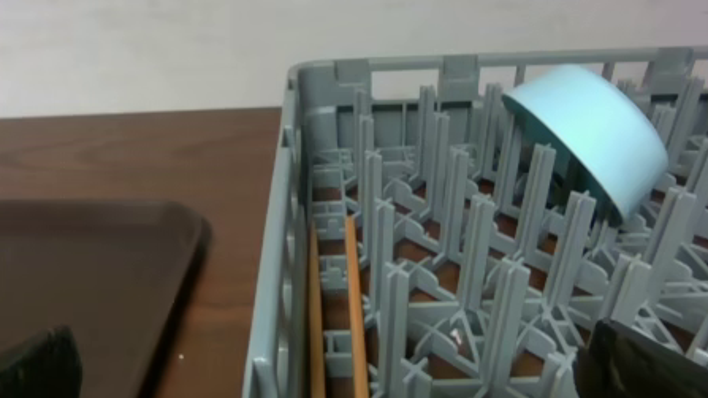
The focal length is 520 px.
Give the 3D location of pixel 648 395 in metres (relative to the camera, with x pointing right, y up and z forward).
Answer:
(0.045, -0.030, 0.083)

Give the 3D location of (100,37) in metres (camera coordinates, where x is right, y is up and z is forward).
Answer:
(-0.284, 0.181, 0.550)

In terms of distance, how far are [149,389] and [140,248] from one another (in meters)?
0.131

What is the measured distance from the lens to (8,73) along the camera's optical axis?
1.851 feet

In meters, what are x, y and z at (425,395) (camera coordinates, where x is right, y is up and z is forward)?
(0.025, -0.069, 0.187)

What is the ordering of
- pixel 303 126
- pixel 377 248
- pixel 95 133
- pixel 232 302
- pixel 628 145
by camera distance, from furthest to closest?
pixel 95 133
pixel 303 126
pixel 232 302
pixel 628 145
pixel 377 248

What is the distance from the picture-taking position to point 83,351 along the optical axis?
304 millimetres

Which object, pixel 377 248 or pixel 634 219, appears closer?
pixel 377 248

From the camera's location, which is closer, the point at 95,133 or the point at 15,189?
the point at 15,189

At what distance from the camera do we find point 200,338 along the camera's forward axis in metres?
0.316

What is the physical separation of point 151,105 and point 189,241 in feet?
0.916

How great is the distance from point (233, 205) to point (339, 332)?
0.185 meters

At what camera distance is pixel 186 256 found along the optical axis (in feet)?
1.212

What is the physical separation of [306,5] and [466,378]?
0.418 meters

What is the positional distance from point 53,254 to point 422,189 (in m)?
0.301

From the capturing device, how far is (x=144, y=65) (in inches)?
22.42

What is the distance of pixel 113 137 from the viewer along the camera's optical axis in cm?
55.2

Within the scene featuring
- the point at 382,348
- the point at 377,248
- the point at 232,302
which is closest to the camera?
the point at 382,348

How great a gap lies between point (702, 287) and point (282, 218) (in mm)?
266

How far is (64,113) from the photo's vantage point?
23.41 inches

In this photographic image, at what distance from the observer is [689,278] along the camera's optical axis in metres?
0.336

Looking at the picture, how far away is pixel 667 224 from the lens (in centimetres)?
28.7

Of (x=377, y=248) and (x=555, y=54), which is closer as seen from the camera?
(x=377, y=248)
